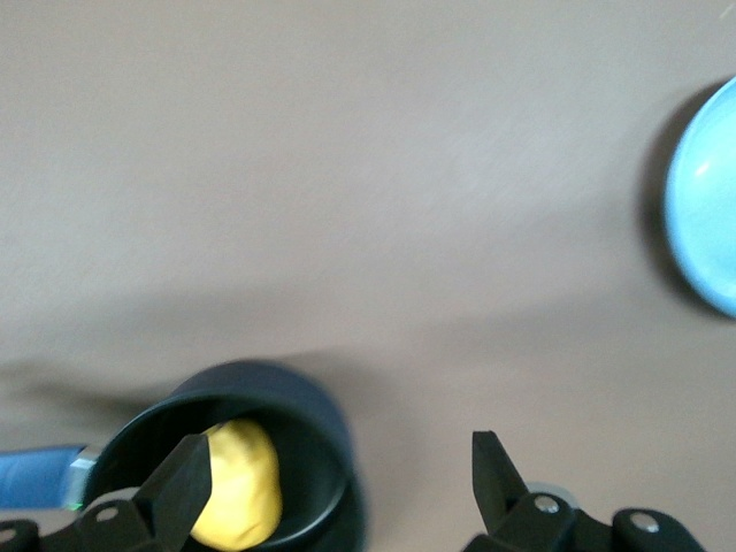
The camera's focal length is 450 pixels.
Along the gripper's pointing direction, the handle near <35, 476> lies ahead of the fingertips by 9 cm.
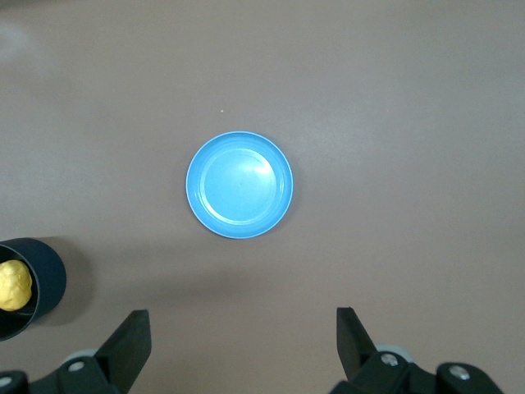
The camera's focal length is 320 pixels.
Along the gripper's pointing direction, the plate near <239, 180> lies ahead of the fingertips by 44 cm.
